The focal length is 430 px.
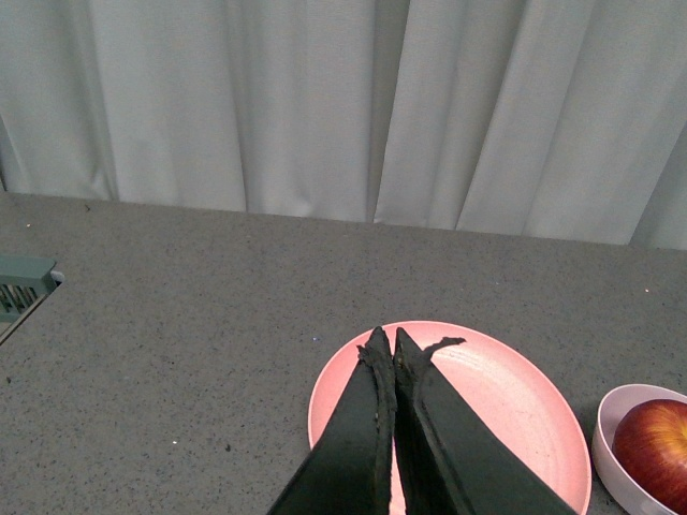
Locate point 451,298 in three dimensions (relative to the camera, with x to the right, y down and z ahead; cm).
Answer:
(13.4, 4.3, 52.9)

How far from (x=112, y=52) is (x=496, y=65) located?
1.615 feet

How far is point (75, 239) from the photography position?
1.940 feet

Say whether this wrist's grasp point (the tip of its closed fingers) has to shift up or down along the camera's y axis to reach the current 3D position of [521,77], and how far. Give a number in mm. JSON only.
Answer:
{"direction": "up", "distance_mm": 245}

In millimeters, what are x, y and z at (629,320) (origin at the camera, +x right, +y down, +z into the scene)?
(349, 69, 516)

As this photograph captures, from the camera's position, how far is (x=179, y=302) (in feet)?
1.638

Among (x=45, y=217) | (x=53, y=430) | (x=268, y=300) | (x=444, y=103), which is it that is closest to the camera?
(x=53, y=430)

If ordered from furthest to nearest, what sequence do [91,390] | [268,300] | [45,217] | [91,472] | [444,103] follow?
1. [45,217]
2. [444,103]
3. [268,300]
4. [91,390]
5. [91,472]

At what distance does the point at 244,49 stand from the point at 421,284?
14.86 inches

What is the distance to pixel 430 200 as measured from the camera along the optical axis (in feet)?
2.127

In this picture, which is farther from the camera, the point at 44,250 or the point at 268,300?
the point at 44,250

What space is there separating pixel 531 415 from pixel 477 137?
370 mm

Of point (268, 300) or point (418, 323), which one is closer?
point (418, 323)

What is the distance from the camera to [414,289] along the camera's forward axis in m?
0.541

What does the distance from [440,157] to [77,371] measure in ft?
1.671

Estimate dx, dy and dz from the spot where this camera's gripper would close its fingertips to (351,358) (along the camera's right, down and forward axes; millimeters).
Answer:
(-2, 72, 307)

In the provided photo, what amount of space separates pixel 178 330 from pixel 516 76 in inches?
19.43

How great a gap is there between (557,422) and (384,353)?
0.353m

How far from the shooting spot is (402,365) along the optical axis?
85mm

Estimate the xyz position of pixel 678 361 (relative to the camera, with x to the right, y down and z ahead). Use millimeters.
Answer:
(369, 107, 465)

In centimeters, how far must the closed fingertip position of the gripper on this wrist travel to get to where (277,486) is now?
28.1

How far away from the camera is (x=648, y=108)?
21.06 inches

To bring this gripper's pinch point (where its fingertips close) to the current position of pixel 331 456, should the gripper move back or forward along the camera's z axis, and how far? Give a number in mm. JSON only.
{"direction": "back", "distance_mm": 39}

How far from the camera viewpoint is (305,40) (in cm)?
52.7

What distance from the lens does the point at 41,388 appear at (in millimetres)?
391

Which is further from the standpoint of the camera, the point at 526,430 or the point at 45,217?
the point at 45,217

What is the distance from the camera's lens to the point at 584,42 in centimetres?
50.7
